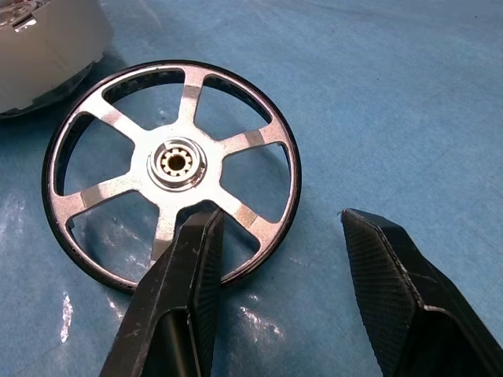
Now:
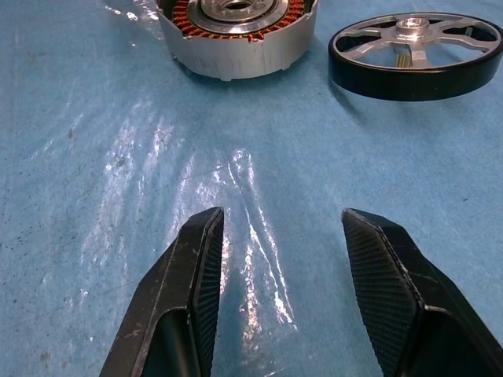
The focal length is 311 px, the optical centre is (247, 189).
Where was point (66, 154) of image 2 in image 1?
out of view
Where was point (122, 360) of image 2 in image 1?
on the gripper
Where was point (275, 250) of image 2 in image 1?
hidden
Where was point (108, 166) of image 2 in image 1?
out of view
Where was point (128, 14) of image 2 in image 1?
out of view
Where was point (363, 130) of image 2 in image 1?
hidden
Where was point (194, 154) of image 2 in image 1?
out of view
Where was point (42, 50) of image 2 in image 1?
out of view
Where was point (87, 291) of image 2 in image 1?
out of view
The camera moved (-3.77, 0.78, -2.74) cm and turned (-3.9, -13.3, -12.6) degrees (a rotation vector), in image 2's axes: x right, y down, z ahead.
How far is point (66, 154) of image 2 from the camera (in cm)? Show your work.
Match in image 1: out of view, so can't triangulate
Depth by eye ≈ 16.3 cm
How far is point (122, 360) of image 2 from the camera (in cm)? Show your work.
Match in image 1: it moves with the camera, so can't triangulate
Depth by eye ≈ 5.3 cm
